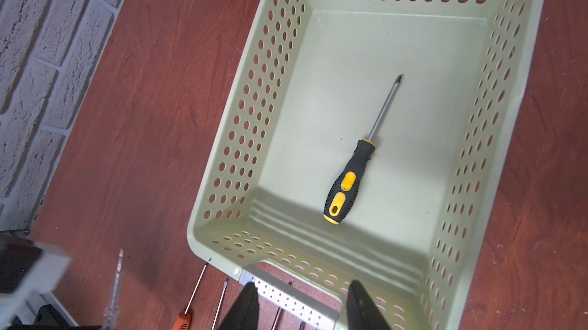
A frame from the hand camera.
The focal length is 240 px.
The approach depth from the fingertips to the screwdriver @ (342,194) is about 12.9cm.
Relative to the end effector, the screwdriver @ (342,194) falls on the right.
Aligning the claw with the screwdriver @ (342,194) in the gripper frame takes 3.2cm right and 3.8cm down.
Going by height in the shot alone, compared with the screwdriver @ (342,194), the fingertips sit lower.
